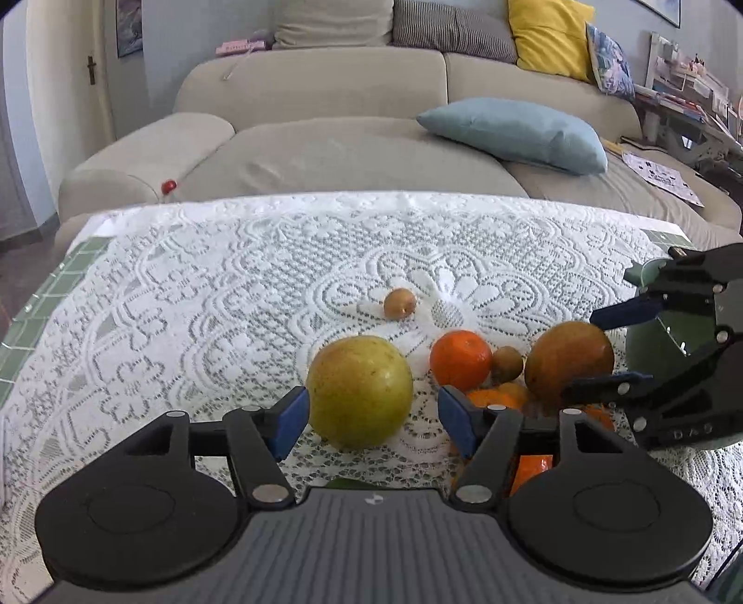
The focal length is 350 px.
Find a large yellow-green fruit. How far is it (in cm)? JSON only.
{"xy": [360, 380], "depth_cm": 17.7}
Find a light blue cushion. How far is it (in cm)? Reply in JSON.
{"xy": [514, 131], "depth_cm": 64.4}
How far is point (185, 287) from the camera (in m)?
0.327
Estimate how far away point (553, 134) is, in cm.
61.3
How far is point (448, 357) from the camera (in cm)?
22.6
